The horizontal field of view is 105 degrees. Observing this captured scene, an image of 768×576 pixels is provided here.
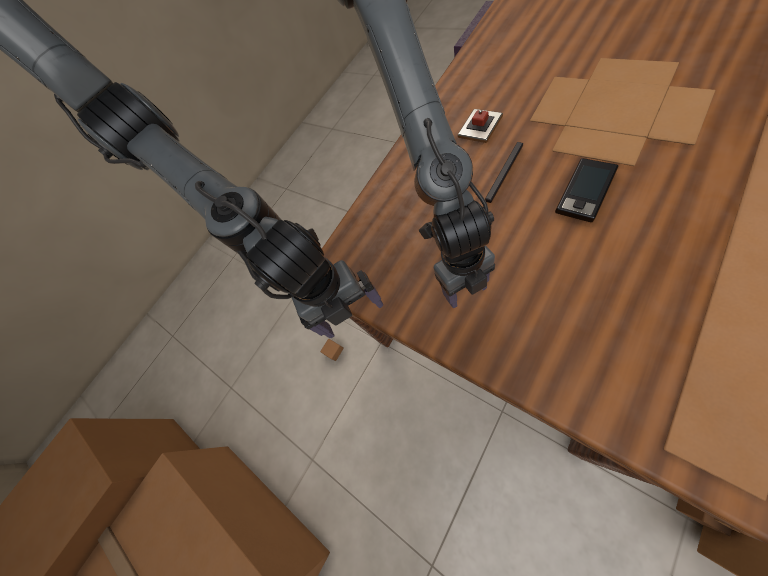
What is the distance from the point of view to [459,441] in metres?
1.23

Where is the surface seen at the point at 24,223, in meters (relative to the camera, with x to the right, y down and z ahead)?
(-1.712, -0.307, 1.401)

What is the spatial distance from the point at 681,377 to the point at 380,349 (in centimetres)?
111.8

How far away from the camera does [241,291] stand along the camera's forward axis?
1.87 meters

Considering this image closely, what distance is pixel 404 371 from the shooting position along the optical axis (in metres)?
1.40

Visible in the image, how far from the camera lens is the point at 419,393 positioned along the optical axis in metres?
1.35

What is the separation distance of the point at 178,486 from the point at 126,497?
0.22 metres

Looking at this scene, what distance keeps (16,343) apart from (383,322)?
2.11 metres

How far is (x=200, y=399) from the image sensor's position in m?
1.64

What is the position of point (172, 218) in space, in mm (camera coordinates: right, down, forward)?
(-1378, -453, 1917)

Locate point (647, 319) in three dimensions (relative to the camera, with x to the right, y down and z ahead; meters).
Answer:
(0.493, 0.059, 0.551)

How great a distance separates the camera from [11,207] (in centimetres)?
135.0

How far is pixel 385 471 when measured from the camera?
1256 mm

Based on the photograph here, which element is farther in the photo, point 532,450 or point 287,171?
point 287,171

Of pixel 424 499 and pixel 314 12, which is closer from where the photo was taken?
pixel 424 499

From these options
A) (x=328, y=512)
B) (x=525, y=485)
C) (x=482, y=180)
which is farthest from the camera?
(x=328, y=512)

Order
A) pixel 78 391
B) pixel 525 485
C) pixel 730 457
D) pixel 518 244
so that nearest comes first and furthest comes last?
pixel 730 457, pixel 518 244, pixel 525 485, pixel 78 391

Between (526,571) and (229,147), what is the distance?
2702mm

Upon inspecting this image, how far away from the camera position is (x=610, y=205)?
65.7 centimetres

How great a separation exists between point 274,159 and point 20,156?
4.390 feet

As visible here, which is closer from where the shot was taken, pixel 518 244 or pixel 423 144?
pixel 423 144

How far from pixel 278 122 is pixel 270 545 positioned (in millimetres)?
2536

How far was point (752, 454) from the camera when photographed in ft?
1.45
